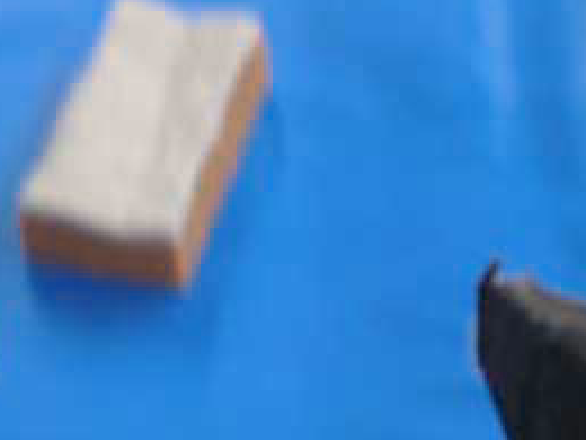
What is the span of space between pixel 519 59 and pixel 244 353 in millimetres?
167

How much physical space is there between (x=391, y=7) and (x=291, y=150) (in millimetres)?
84

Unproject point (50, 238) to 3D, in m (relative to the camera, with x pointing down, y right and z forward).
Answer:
(0.006, -0.076, 0.448)

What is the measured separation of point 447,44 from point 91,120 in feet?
0.491

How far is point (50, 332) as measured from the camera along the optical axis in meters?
0.450

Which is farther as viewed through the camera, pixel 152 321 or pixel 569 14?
pixel 569 14

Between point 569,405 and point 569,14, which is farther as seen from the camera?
point 569,14

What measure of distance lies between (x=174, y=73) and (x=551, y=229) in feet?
0.446

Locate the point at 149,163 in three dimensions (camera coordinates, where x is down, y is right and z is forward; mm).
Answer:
(-18, -45, 453)

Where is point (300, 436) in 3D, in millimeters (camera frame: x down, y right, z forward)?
(65, 2, 428)

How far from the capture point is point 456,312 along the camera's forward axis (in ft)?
1.507

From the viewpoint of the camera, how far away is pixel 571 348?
13.3 cm

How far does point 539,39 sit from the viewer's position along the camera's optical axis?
54.5 centimetres

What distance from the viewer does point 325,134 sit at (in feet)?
1.674

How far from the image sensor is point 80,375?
440 millimetres

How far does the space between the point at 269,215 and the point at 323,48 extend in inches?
3.32

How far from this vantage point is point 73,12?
548 mm

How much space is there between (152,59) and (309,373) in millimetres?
122

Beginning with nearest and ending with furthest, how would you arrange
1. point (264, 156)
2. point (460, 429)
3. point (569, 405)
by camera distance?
1. point (569, 405)
2. point (460, 429)
3. point (264, 156)

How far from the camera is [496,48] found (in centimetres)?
54.1

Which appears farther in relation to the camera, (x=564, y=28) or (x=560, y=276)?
(x=564, y=28)

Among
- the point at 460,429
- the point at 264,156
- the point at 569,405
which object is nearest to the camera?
the point at 569,405

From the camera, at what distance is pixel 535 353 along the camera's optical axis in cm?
14.3
